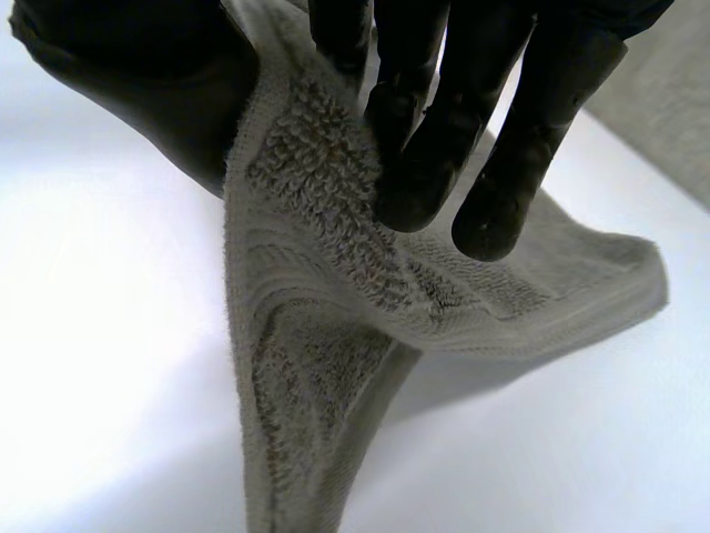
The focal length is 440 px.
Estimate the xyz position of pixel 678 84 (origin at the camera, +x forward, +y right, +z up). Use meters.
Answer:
(0.553, 0.418, 0.227)

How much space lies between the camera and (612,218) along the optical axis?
503 millimetres

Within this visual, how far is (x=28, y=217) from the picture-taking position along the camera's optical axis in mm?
362

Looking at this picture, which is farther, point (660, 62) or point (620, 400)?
point (660, 62)

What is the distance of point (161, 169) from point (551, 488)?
434mm

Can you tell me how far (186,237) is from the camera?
38.2 centimetres

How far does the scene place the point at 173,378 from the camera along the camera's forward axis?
0.324 meters

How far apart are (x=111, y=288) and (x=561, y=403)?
0.390 metres

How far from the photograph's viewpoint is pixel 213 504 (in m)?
0.291

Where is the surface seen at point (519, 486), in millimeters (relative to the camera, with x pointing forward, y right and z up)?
(334, 130, -173)

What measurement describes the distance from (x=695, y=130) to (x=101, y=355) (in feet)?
2.316

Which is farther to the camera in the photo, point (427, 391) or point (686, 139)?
point (686, 139)

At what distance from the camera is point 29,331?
319 mm

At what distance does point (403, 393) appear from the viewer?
1.153 ft

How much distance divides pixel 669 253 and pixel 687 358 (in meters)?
0.130

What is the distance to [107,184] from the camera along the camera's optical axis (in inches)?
15.47

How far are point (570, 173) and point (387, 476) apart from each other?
41.6 cm

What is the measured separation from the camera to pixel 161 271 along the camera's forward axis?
0.363 m

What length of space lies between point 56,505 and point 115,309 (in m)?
0.135

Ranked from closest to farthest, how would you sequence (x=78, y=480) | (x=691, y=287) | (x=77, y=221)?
1. (x=78, y=480)
2. (x=77, y=221)
3. (x=691, y=287)

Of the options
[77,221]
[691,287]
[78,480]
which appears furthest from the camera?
[691,287]

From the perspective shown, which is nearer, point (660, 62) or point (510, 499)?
point (510, 499)

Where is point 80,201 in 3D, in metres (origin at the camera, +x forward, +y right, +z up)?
(0.380, -0.237, 0.054)
